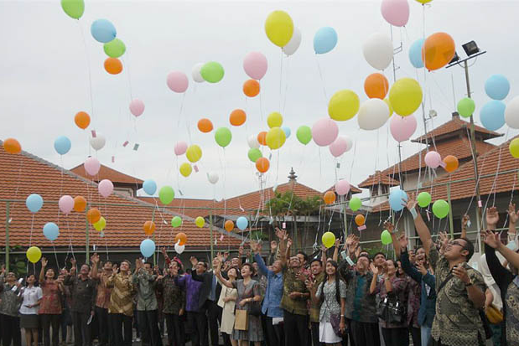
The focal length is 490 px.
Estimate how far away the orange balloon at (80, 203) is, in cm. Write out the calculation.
Opposite edges: (80, 195), (80, 212)
Physical size ≈ 37.6 cm
Size in the image = 212 - 195 = 17 px
Distance from the camera = focal length * physical size / size in the image = 490 * 37.6 / 17 = 1083.8 cm
